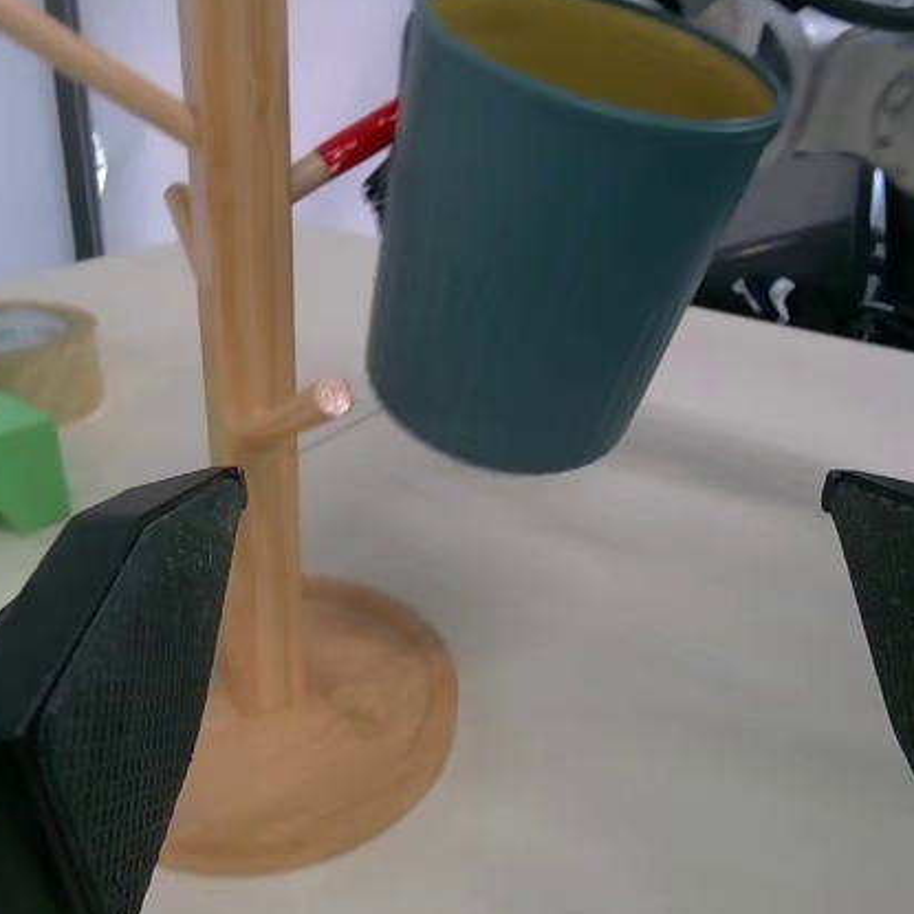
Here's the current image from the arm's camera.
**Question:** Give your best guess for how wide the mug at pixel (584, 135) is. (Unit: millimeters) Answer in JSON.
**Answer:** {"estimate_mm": 79}

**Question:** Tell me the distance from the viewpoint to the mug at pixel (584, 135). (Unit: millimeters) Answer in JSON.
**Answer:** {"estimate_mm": 172}

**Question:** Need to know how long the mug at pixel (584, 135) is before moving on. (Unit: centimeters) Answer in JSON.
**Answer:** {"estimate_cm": 12.2}

